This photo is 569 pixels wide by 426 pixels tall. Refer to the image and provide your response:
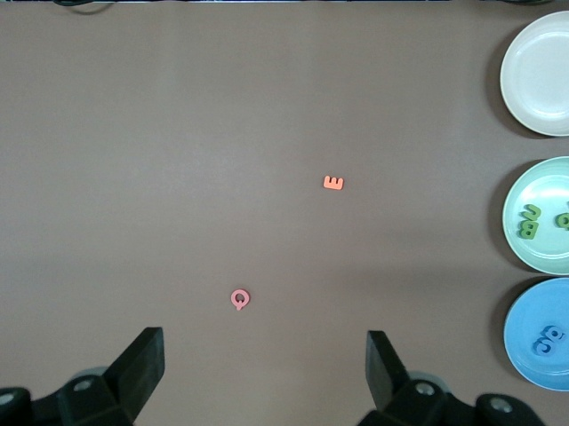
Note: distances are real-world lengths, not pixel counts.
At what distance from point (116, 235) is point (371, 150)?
493 mm

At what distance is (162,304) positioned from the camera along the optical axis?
648 mm

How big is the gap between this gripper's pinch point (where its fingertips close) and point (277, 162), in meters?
0.481

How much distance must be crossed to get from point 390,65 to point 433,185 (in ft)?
0.732

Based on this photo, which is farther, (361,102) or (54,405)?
(361,102)

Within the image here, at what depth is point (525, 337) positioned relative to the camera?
23.62 inches

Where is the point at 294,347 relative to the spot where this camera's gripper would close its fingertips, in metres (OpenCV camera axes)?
(0.024, 0.180, 0.472)

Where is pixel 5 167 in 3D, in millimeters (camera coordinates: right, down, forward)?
(-536, -94, 650)

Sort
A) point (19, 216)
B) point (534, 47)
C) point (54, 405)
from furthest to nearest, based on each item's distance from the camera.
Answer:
point (19, 216), point (534, 47), point (54, 405)

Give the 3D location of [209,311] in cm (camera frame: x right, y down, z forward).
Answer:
(-14.6, 17.6, 64.3)

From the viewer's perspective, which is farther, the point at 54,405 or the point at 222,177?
the point at 222,177

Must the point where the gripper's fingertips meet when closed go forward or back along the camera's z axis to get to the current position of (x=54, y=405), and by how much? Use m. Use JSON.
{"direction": "back", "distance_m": 0.064}

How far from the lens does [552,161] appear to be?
562 mm

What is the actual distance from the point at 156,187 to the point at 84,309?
277 mm

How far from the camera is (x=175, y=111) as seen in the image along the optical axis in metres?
0.624

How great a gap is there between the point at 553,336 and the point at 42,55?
1051mm

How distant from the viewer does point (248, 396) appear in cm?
64.8

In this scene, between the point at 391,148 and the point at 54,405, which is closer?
the point at 54,405

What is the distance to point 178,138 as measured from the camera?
0.626m

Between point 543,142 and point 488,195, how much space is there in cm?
12.8

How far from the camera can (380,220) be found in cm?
61.2

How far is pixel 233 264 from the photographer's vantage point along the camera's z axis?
63.4 cm

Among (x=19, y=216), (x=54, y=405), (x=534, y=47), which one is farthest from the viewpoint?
(x=19, y=216)

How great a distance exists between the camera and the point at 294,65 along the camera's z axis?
1.985ft

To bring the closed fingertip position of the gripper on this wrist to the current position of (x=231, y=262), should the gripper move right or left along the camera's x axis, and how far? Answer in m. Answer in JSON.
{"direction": "left", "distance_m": 0.092}

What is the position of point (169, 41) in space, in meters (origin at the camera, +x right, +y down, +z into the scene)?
(-0.213, -0.317, 0.617)

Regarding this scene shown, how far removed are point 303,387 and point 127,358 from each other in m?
0.591
